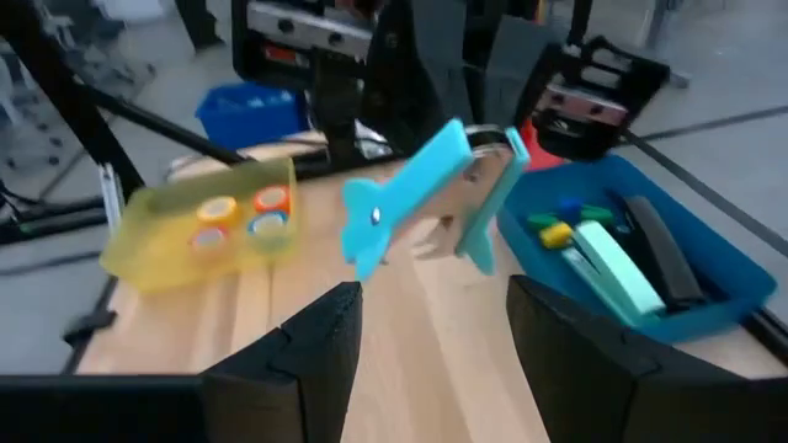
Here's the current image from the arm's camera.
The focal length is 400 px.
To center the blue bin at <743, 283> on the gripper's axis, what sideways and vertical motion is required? 33.1 cm to the right; 13.7 cm down.
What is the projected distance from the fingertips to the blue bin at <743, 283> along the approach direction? ~24.8 cm.
